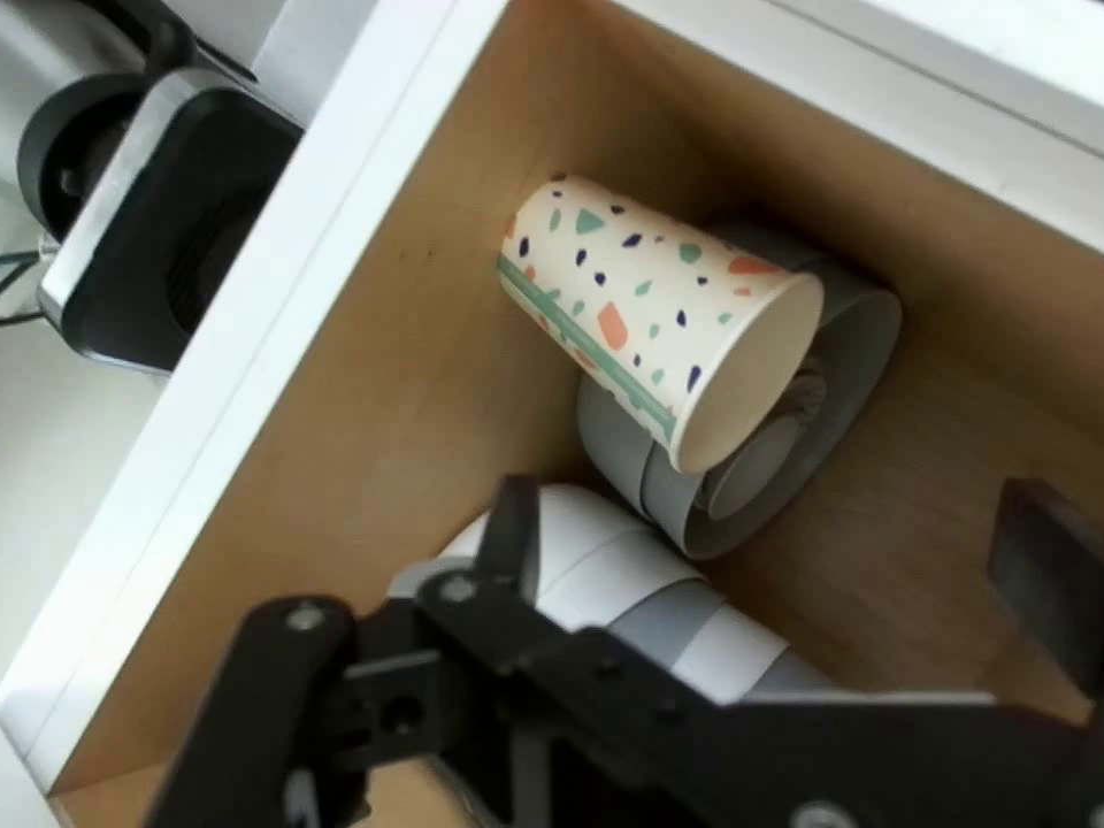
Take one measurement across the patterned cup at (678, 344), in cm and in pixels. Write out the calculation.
True size: about 12.6 cm
Edges: (498, 269), (783, 388)
Size in the image = sqrt((783 - 498)^2 + (388 - 269)^2) = 309 px
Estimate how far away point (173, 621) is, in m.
0.328
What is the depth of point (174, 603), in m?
0.322
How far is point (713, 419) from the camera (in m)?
0.307
